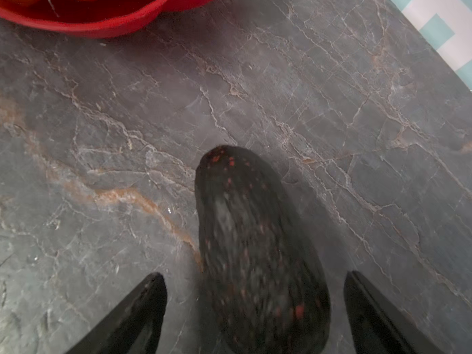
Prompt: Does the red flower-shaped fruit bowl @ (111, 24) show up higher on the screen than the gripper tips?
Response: Yes.

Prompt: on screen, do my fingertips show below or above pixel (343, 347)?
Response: The fingertips appear above pixel (343, 347) in the image.

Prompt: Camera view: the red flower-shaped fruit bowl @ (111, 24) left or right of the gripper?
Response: Left, that's it.

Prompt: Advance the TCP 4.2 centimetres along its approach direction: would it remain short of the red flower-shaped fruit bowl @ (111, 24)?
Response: Yes.

